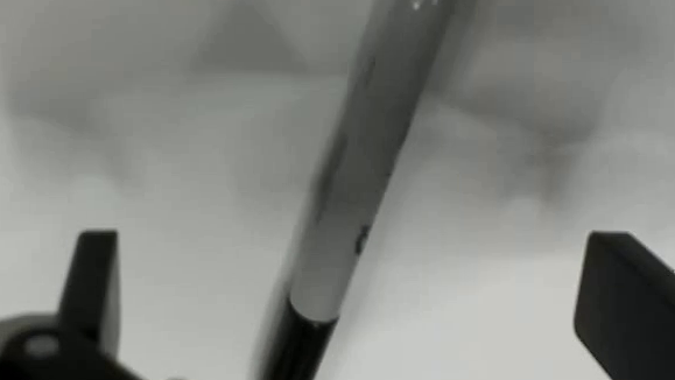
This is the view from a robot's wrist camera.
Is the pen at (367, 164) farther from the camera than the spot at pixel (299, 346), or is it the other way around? spot at pixel (299, 346)
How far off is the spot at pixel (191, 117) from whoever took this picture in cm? 17.3
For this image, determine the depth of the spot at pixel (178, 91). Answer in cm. 16.9
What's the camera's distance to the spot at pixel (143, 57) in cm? 16.4
